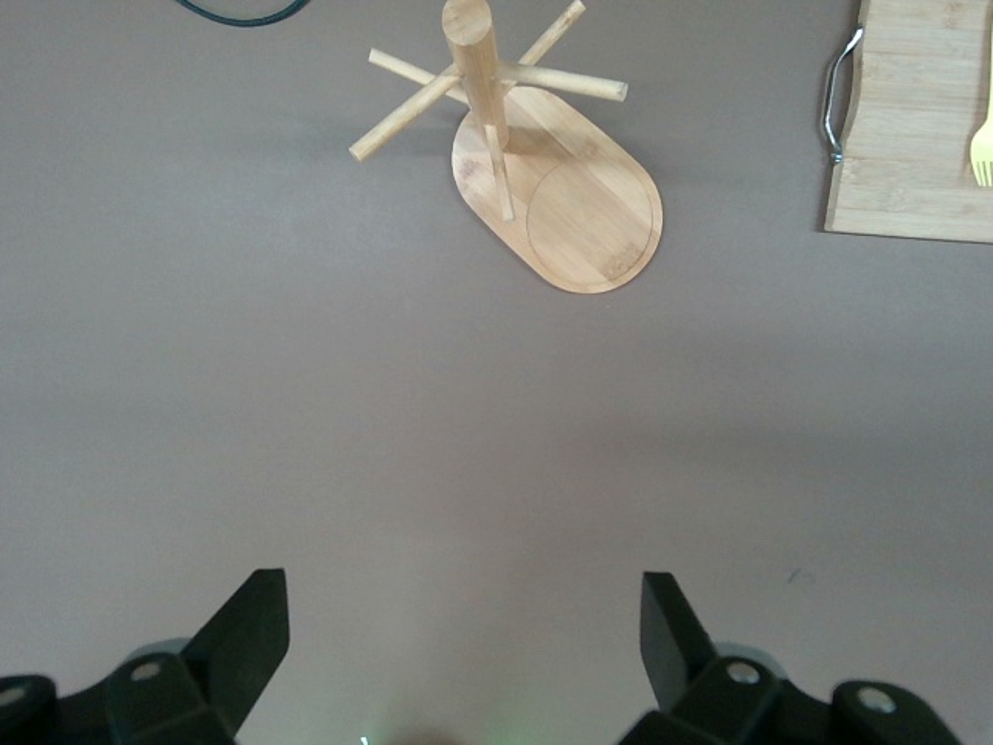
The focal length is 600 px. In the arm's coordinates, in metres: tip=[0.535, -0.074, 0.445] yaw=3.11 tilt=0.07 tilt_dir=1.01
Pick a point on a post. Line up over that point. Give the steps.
Post: at (474, 69)
Going straight down, the gripper lands at: (507, 375)
Offset right in the image ≈ -0.007 m
Offset up in the image ≈ 0.204 m
Image right, in the arm's axes = (cos(yaw), sin(yaw)) = (cos(3.11), sin(3.11)) = (-1.000, 0.032)
Image up, in the arm's axes = (-sin(yaw), cos(yaw)) = (-0.032, -1.000)
Move = offset right * image right + offset up * image up = -0.007 * (-1.000, 0.032) + 0.204 * (-0.032, -1.000) = (0.000, -0.204) m
Goal = tip + move = (0.535, -0.074) + (0.000, -0.204) = (0.535, -0.278) m
Length of the move = sqrt(0.000^2 + (-0.204)^2) = 0.204 m
Already lined up (within 0.02 m)? 0.204 >= 0.02, so no
